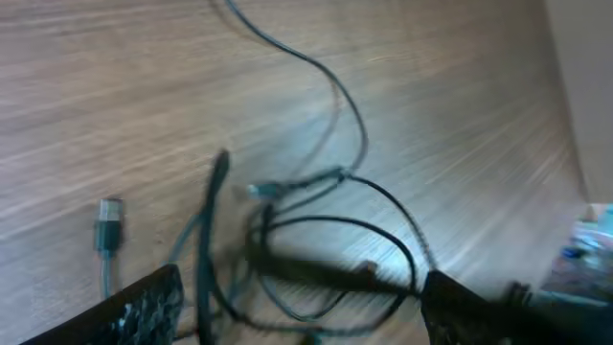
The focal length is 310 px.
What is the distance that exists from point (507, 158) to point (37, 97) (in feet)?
1.859

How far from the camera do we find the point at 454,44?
42.7 cm

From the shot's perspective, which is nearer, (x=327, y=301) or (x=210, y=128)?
(x=210, y=128)

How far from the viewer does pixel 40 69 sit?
18.1 centimetres

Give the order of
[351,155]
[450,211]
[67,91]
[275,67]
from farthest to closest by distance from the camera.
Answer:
[450,211] > [351,155] > [275,67] > [67,91]

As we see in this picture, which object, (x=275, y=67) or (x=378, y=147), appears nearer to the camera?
(x=275, y=67)

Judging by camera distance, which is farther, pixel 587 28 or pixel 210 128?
pixel 587 28

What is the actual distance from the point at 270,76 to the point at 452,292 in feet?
0.753

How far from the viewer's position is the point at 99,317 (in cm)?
6.1

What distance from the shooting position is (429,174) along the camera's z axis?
37.6cm

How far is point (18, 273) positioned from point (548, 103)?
30.79 inches

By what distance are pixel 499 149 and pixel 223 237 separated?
0.443 m

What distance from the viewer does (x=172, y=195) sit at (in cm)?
21.7

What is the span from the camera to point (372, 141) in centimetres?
32.7

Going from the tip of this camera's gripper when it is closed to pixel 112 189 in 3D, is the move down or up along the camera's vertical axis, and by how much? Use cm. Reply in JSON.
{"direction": "up", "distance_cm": 2.3}

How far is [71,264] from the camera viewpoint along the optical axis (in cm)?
18.3

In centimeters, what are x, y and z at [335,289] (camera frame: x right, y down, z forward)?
(2.7, 10.8, 28.9)

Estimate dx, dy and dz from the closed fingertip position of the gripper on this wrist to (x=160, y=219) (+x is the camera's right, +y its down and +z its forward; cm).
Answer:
(-9.9, -0.2, 11.6)

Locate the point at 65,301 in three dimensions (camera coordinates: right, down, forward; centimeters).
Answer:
(-14.2, 7.5, 18.1)

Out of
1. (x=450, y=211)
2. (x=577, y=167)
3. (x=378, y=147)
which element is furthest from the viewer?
(x=577, y=167)

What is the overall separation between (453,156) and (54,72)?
412 mm

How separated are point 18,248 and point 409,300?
33.8 centimetres

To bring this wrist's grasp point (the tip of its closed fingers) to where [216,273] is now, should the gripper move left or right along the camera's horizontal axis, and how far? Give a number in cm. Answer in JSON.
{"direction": "left", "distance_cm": 6.6}

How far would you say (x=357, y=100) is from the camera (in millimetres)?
319

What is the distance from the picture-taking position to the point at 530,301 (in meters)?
0.492

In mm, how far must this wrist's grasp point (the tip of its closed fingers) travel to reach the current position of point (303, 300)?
190

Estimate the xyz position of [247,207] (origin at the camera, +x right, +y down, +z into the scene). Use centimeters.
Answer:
(-4.7, 2.7, 24.7)
